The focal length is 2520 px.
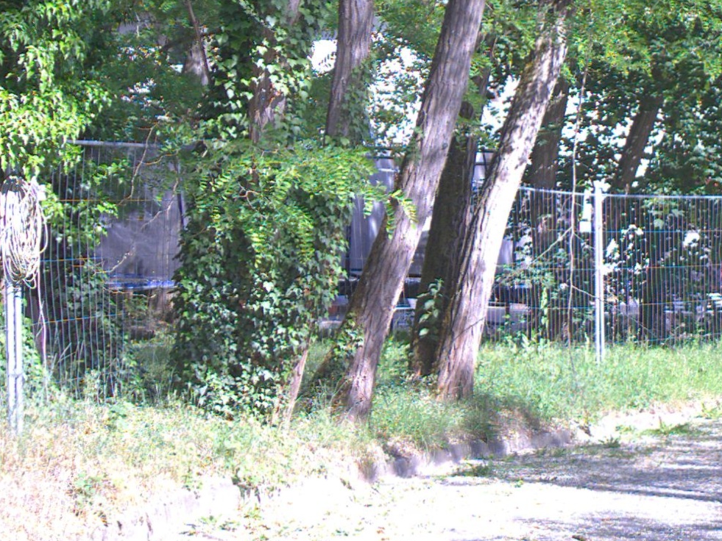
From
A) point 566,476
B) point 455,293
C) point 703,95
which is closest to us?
point 566,476

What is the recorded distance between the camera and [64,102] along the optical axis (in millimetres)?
13745

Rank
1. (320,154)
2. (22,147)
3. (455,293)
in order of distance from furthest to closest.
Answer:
(455,293) > (320,154) > (22,147)

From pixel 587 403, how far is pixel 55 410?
25.5 feet

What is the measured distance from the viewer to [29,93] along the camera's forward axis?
1367cm

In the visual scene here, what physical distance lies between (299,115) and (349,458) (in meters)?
2.30

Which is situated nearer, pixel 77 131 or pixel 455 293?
pixel 77 131

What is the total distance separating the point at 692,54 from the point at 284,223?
13.0 meters

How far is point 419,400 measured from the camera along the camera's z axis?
723 inches

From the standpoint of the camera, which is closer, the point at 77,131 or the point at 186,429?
the point at 77,131

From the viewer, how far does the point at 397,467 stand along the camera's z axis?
16634mm

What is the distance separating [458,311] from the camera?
1942cm

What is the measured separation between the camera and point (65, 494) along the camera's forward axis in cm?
1259

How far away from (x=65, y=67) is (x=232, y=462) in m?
2.62

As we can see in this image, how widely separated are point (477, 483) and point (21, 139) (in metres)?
4.43

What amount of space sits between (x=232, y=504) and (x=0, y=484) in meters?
1.84

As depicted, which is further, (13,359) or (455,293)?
(455,293)

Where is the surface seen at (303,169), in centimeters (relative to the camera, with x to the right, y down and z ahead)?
(-33, -58, 1446)

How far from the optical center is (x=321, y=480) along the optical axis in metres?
15.5

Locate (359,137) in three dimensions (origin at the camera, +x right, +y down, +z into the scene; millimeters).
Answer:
(-10, -807, 15459)

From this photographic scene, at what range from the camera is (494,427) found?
18.7 m

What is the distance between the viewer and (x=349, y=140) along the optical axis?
15507 mm

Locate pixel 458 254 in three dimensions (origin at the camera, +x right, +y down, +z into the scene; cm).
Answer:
(76, -12, 1966)
